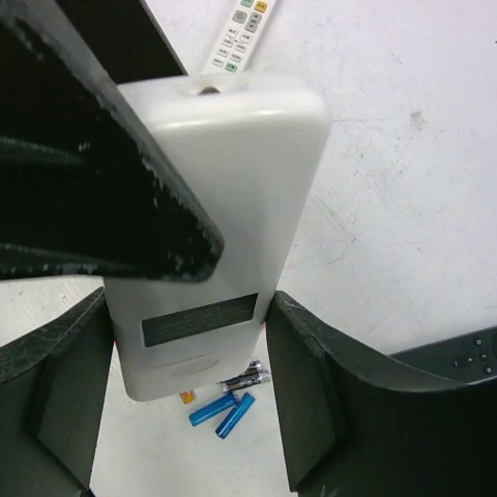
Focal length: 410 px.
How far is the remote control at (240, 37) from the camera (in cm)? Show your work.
Physical size ≈ 3.4 cm
Edges: (224, 29), (256, 45)
Apparent size = √((256 - 224)² + (45 - 29)²) = 36 px
Depth = focal length × physical size / apparent size = 410 × 3.4 / 36 = 38.7 cm
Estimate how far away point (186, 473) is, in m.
0.343
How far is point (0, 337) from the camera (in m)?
0.363
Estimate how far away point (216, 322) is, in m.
0.128
